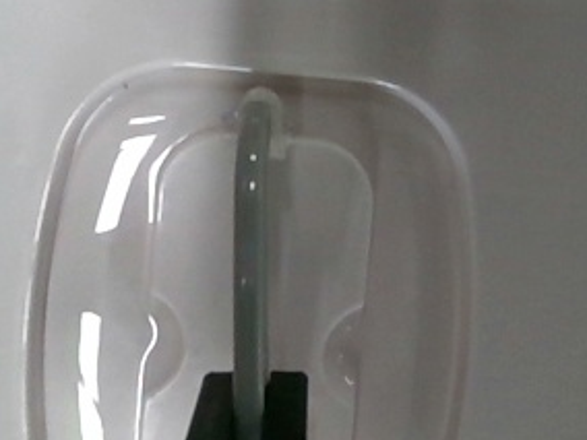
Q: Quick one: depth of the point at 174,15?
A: Somewhere near 0.190 m.
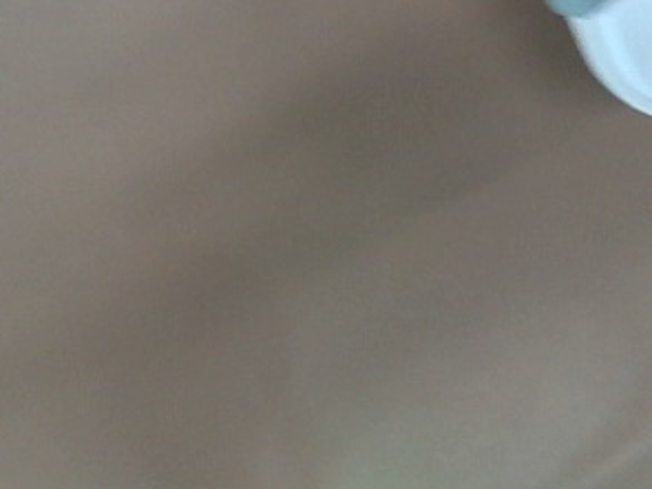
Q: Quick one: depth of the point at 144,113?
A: Somewhere near 0.496 m.
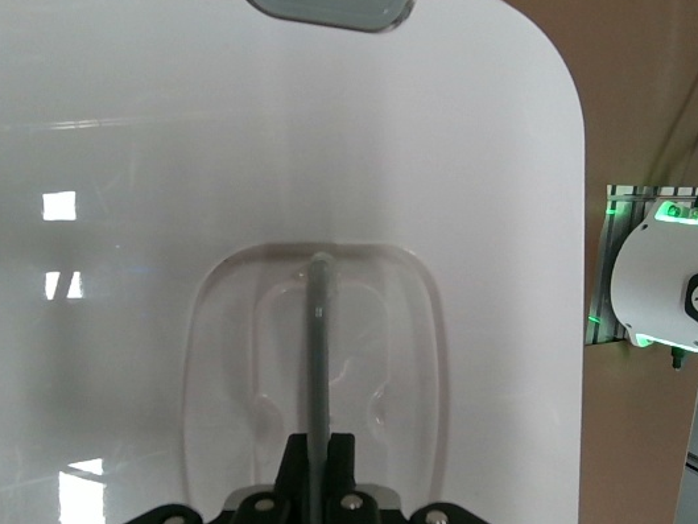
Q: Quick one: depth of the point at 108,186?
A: Somewhere near 0.250 m.
